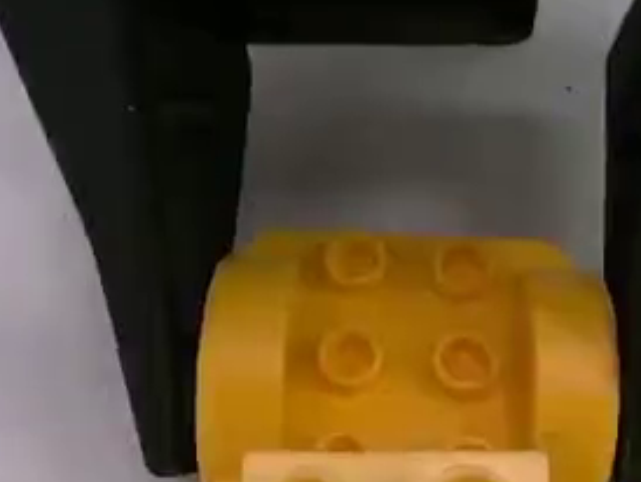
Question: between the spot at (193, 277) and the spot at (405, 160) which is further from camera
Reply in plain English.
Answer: The spot at (405, 160) is further away.

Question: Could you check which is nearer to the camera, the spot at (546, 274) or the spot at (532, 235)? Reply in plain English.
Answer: the spot at (546, 274)

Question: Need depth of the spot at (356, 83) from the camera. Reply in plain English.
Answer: Maybe 188 millimetres.

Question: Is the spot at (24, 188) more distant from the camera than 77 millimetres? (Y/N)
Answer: Y.

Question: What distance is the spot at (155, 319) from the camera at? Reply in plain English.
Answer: Depth: 124 millimetres.

